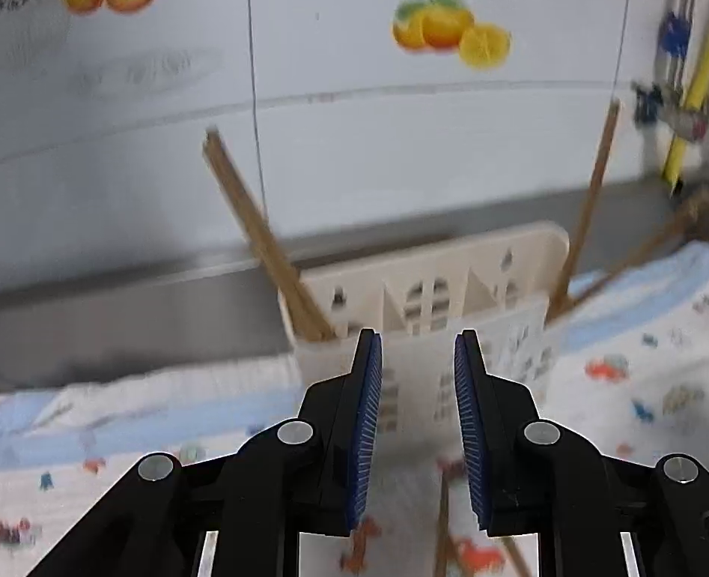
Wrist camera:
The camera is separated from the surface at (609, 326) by 42.0 cm.
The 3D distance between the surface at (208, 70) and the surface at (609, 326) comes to 42.9 cm.
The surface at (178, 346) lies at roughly 36.2 cm from the camera.
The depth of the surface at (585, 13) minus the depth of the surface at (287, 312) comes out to 5.2 cm.
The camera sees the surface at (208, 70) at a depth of 27.0 cm.
